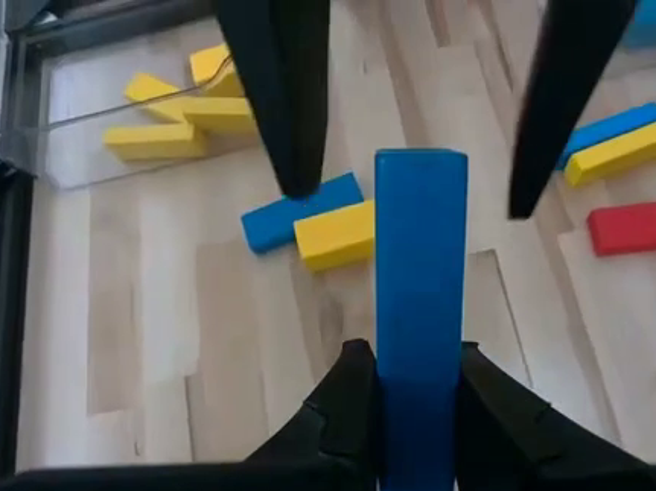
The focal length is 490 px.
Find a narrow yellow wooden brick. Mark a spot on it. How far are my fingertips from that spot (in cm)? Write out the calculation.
Where the fingertips would meet: at (416, 364), depth: about 11.0 cm
Narrow yellow wooden brick: at (169, 142), depth: about 38.4 cm
Ahead = object depth - fingertip depth = 38.4 - 11.0 = 27.4 cm
Right of the fingertips: about -16.8 cm
Down from the fingertips: about -12.6 cm
Distance = sqrt(ahead^2 + right^2 + down^2) = sqrt(27.4^2 + (-16.8)^2 + (-12.6)^2) = 34.5 cm
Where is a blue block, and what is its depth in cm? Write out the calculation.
Position in the image: (422, 175)
Opposite edges: (378, 348), (460, 348)
Apparent size = 460 - 378 = 82 px
Physical size: about 1.4 cm
Depth = focal length * physical size / apparent size = 490 * 1.4 / 82 = 8.4 cm
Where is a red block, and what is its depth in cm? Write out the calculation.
Position in the image: (643, 227)
Opposite edges: (638, 204), (644, 250)
Apparent size = sqrt((644 - 638)^2 + (250 - 204)^2) = 46 px
Physical size: about 3.2 cm
Depth = focal length * physical size / apparent size = 490 * 3.2 / 46 = 34.1 cm
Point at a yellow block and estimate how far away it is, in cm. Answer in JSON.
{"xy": [638, 146], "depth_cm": 33.3}
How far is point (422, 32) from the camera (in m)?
0.417
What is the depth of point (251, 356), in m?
0.346
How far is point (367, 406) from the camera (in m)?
0.075
